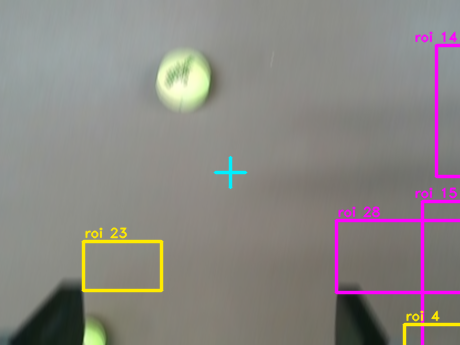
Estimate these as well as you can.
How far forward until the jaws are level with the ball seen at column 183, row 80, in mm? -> 388 millimeters.
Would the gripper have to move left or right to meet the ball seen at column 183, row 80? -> Left.
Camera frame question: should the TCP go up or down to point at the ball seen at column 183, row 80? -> Up.
